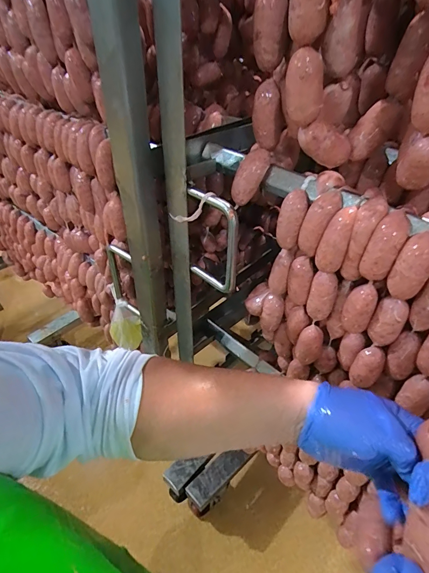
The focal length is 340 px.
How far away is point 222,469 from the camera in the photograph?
43.66 inches

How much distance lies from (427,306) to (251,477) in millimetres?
1199

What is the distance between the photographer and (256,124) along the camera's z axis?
37.2 centimetres

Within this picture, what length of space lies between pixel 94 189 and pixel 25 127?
21.7 cm

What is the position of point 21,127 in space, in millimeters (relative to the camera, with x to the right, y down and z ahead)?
(-371, -307, 654)

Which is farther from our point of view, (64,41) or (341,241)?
(64,41)

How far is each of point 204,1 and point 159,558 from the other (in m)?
1.472

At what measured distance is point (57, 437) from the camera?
0.295 meters

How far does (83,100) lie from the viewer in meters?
0.492

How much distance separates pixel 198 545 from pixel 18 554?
45.17 inches

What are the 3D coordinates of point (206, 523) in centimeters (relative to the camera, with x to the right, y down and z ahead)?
(-2.7, 82.0, 117.8)

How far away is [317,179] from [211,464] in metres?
1.031

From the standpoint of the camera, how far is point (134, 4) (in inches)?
12.84

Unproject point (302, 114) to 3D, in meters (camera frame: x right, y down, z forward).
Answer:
(0.077, -0.151, 0.299)

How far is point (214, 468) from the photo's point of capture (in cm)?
111.1

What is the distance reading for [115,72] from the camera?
1.170 feet

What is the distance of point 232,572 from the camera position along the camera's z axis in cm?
108.5

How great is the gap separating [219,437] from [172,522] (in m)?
1.107

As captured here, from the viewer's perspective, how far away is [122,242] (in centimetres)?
59.9

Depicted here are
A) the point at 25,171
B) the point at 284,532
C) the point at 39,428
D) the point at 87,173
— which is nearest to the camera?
the point at 39,428

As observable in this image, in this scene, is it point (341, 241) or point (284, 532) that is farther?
point (284, 532)

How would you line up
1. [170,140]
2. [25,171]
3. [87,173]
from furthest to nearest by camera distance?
[25,171] → [87,173] → [170,140]

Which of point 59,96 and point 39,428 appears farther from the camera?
point 59,96
